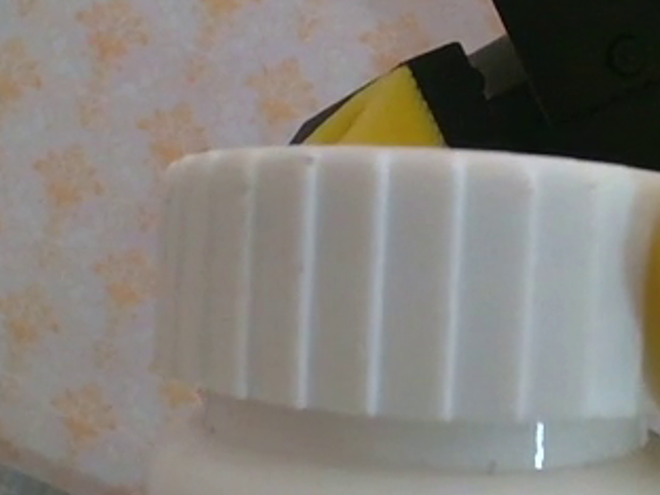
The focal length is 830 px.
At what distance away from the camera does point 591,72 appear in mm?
130

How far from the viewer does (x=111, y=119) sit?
673 mm

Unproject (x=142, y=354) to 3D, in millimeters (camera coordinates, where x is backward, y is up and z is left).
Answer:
(-694, -89, 153)

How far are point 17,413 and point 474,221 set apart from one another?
2.440 ft

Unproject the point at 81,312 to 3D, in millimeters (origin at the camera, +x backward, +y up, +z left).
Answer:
(-698, -54, 203)

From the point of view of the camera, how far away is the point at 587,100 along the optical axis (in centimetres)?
13.3

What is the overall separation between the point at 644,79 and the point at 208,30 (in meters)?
0.560

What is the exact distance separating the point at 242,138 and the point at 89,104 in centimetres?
12.5

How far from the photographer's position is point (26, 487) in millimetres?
635

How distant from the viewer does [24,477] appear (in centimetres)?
64.8

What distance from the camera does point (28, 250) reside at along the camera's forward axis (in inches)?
27.53

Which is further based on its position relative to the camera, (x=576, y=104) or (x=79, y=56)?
(x=79, y=56)

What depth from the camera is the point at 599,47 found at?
127 mm

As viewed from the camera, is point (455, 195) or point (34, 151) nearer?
point (455, 195)

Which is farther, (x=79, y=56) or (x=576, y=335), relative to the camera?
(x=79, y=56)

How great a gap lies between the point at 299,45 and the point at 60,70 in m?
0.191

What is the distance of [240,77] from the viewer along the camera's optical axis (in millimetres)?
651

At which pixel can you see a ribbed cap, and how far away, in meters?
(411, 288), 0.046 meters
